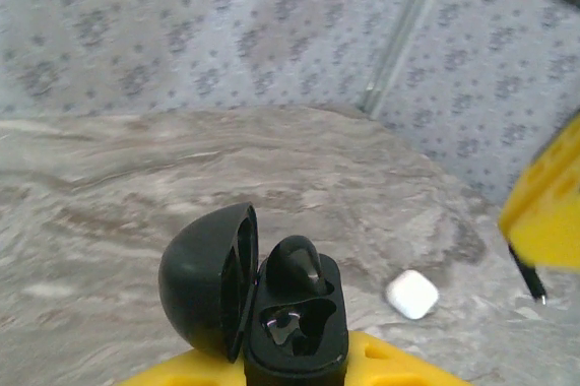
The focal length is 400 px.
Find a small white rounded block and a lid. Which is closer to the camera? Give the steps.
Small white rounded block: at (410, 293), depth ~ 40.1 cm
Lid: at (207, 267), depth ~ 7.0 cm
Compare the depths: 7.0 < 40.1
Closer: lid
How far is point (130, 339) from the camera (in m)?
0.290
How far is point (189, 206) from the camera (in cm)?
42.8
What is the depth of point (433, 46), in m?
0.804
